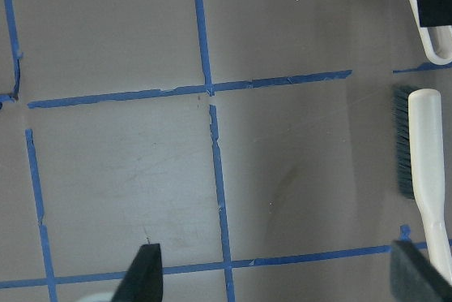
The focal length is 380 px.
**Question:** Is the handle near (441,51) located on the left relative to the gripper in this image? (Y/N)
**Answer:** N

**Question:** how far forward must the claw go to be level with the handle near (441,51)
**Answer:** The remaining forward travel before the fingers are even with the handle near (441,51) is 11.1 inches.

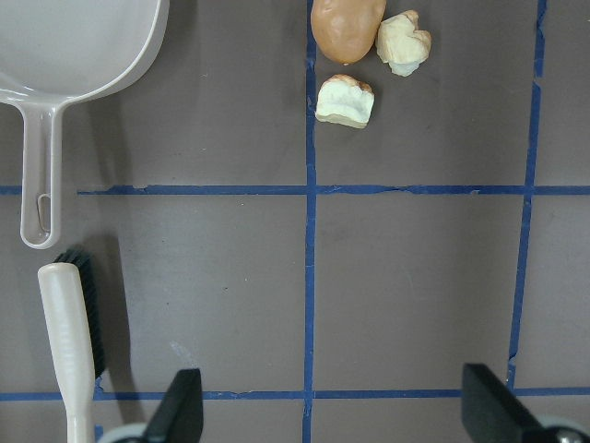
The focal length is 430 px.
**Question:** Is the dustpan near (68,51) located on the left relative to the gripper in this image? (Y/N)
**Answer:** Y

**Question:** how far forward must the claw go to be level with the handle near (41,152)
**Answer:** The remaining forward travel before the fingers are even with the handle near (41,152) is 9.2 inches.

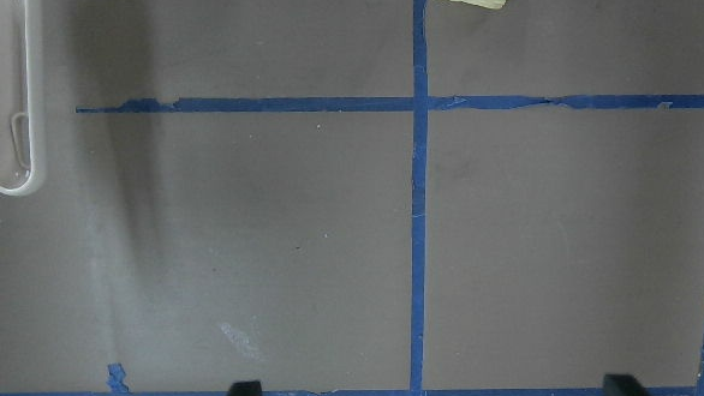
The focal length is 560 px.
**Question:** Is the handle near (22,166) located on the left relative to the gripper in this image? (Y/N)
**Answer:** Y

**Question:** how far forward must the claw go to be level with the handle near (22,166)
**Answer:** The remaining forward travel before the fingers are even with the handle near (22,166) is 8.5 inches.

